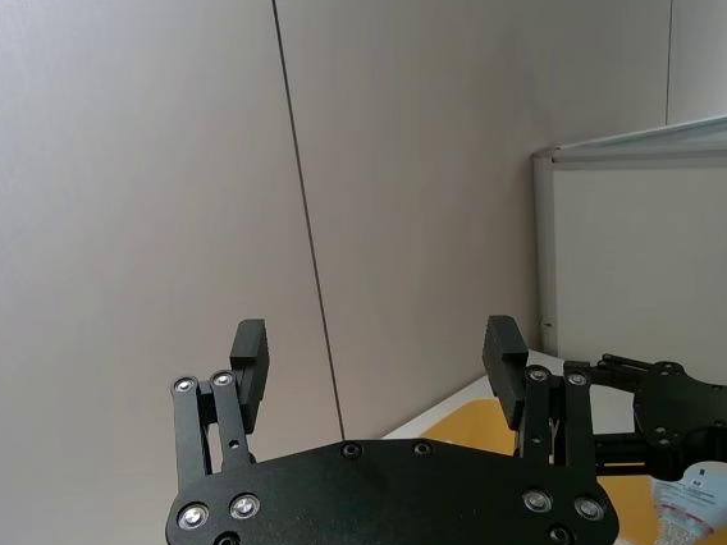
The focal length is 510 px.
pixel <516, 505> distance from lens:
11 centimetres
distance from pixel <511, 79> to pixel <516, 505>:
77 centimetres
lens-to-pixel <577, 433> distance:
14 centimetres
